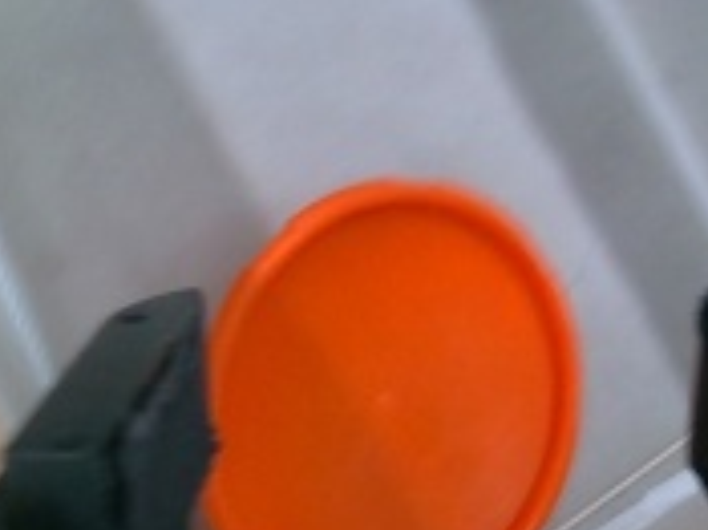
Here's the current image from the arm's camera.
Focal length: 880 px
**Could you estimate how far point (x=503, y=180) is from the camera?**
Along the camera's viewing axis, point (x=503, y=180) is 0.346 meters out.

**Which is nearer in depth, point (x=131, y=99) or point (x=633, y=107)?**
Between point (x=131, y=99) and point (x=633, y=107), the one that comes first in depth is point (x=131, y=99).

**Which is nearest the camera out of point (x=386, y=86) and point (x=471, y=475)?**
Comparing point (x=386, y=86) with point (x=471, y=475), the nearer to the camera is point (x=471, y=475).

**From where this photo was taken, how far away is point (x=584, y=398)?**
From the viewpoint of this photo, point (x=584, y=398) is 0.335 meters away.

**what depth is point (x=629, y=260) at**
Seen from the camera, point (x=629, y=260) lies at a depth of 0.351 meters.

